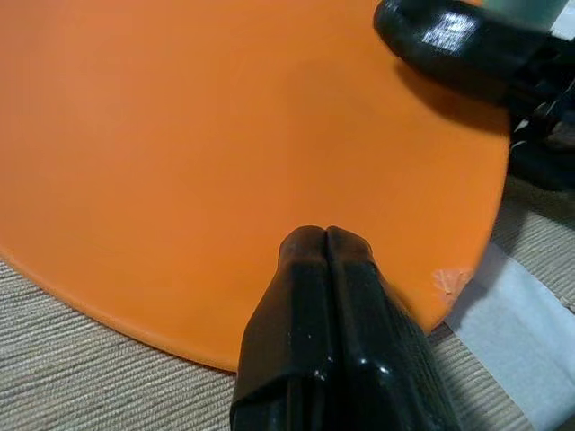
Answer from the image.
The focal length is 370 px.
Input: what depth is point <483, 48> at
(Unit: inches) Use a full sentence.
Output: From the lens, point <483, 48> is about 5.1 inches away.
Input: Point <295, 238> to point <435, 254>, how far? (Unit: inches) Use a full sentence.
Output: In the real scene, point <295, 238> and point <435, 254> are separated by 2.2 inches, point to point.
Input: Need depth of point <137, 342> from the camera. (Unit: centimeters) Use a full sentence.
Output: Point <137, 342> appears at a camera distance of 9.1 centimeters.
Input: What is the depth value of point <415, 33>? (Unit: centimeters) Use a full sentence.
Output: From the lens, point <415, 33> is about 13.7 centimeters away.
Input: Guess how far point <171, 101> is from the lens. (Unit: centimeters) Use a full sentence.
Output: From the viewpoint of this photo, point <171, 101> is 13.1 centimeters away.
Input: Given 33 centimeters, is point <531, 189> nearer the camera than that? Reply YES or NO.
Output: YES
